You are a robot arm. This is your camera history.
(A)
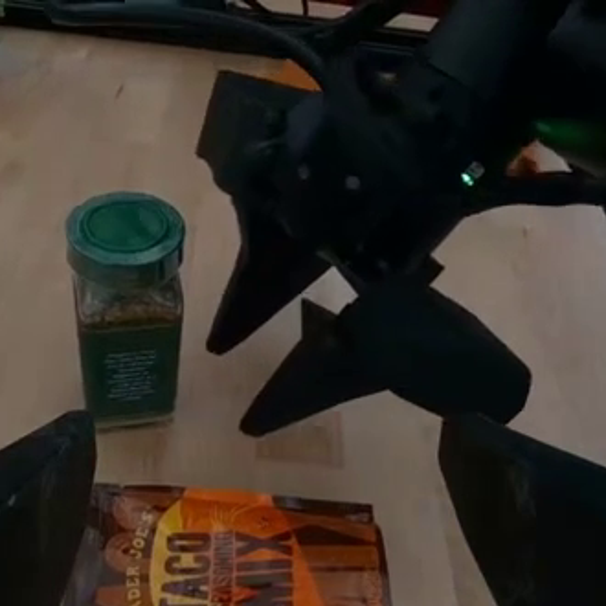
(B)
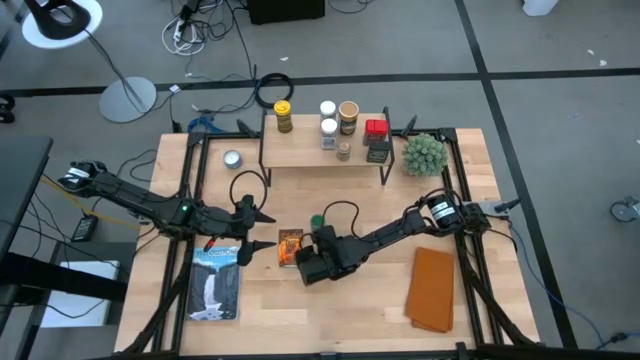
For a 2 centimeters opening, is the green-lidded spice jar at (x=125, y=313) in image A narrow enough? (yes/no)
no

